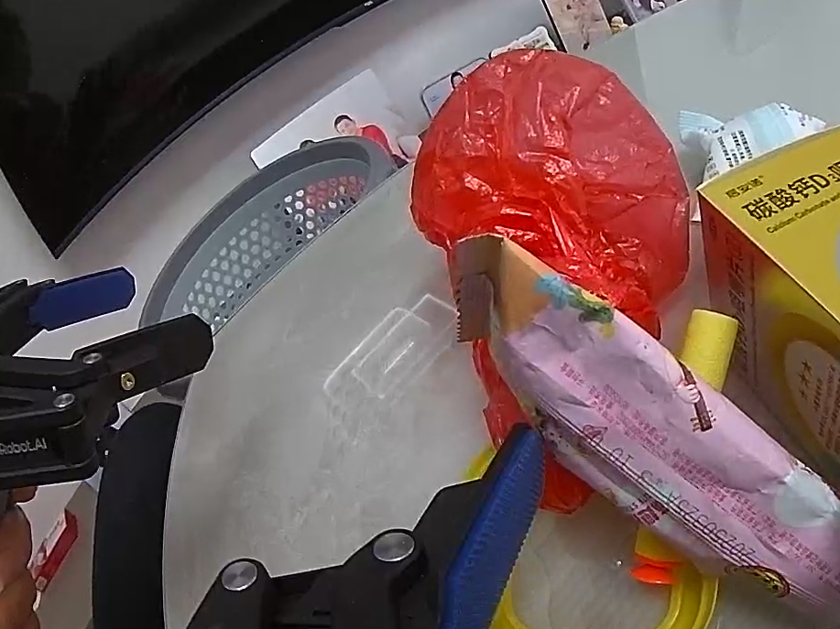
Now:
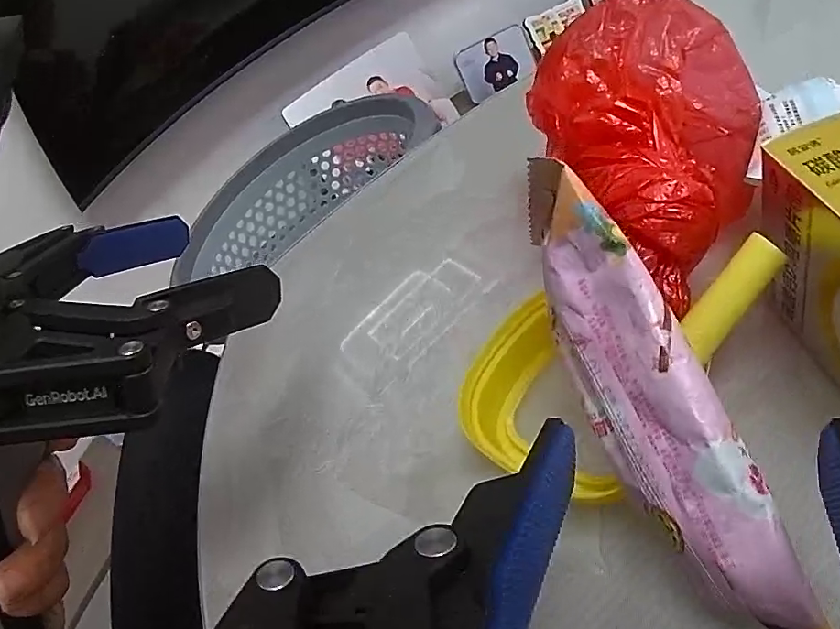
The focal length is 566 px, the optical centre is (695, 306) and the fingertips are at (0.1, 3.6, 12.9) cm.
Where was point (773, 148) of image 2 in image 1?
[710, 192]
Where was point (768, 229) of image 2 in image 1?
[712, 281]
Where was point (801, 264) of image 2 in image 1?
[748, 316]
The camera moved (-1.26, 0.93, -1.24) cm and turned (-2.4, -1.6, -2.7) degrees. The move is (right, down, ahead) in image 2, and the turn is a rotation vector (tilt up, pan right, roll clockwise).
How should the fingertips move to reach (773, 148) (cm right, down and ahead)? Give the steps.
Same point in image 1: (710, 192)
Lens distortion: small
With the camera's turn undone = (710, 192) rotated by (2.4, 1.6, 2.7) degrees = (732, 168)
Parallax in x = 732 - 773 = -41 px
Pixels from centre = 732 - 695 = 37 px
Depth = (focal length × move right - pixels from centre × move ahead) / parallax = (566 × (-1.26) - 37 × (-1.24)) / (-41) = (-713.16 - (-45.88)) / (-41) = -667.28 / (-41) = 16.3 cm
Right of the camera ≈ 2.3 cm
Down from the camera ≈ -4.7 cm
Offset = (right, down, depth) - fingertips = (2.3, -4.7, 16.3) - (0.1, 3.6, 12.9) = (2.2, -8.3, 3.4) cm
If I closed now, would that point be between the fingertips? no
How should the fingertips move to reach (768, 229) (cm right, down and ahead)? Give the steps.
Same point in image 1: (712, 281)
Lens distortion: small
With the camera's turn undone = (712, 281) rotated by (2.4, 1.6, 2.7) degrees = (730, 258)
Parallax in x = 730 - 768 = -38 px
Pixels from centre = 730 - 695 = 35 px
Depth = (focal length × move right - pixels from centre × move ahead) / parallax = (566 × (-1.26) - 35 × (-1.24)) / (-38) = (-713.16 - (-43.4)) / (-38) = -669.76 / (-38) = 17.6 cm
Right of the camera = (x - centre x) × depth / focal length = (768 - 695) × 17.6 / 566 = 2.3 cm
Down from the camera = (y - centre y) × depth / focal length = (229 - 306) × 17.6 / 566 = -2.4 cm
Offset = (right, down, depth) - fingertips = (2.3, -2.4, 17.6) - (0.1, 3.6, 12.9) = (2.2, -6.0, 4.7) cm
If I closed now, would that point be between the fingertips? no
